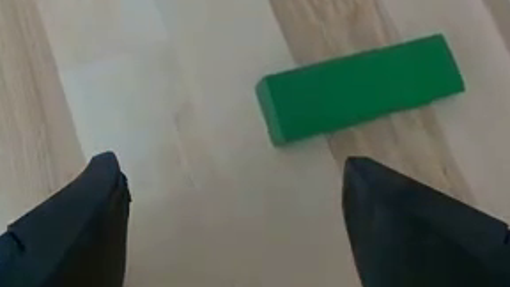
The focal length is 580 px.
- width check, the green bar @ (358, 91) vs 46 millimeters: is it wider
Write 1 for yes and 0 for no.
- 0
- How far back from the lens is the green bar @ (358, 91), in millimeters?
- 209 millimeters
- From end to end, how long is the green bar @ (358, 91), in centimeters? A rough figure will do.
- 8 centimeters
